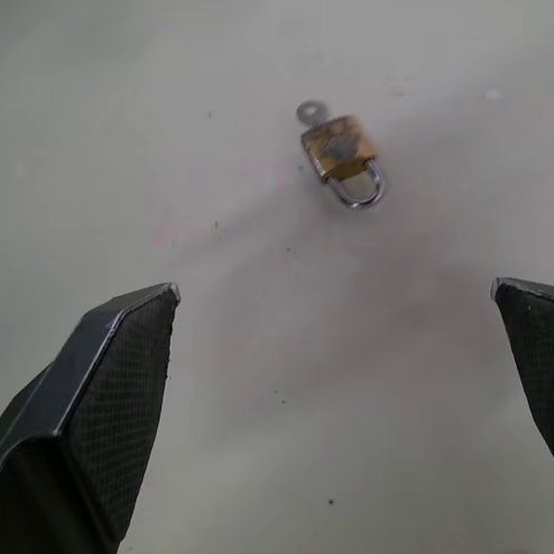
| the brass padlock width (cm) | 2.3 |
| camera-to-brass padlock distance (cm) | 16.9 |
